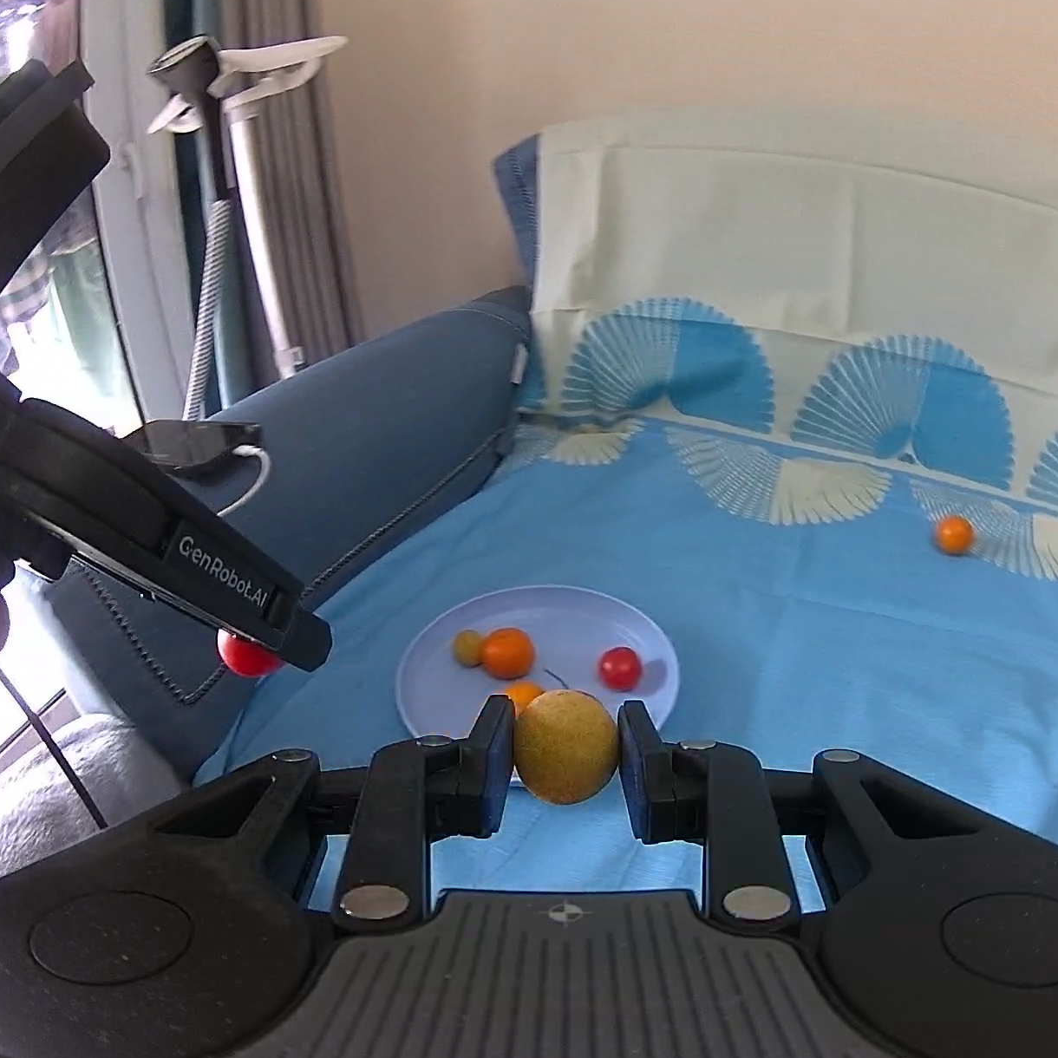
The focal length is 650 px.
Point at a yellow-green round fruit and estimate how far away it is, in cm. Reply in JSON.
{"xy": [567, 734], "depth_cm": 12.5}
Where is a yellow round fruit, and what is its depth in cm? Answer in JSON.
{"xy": [466, 644], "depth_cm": 47.7}
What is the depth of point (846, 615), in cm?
50.7
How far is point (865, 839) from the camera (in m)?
0.066
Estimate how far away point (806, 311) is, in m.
0.664
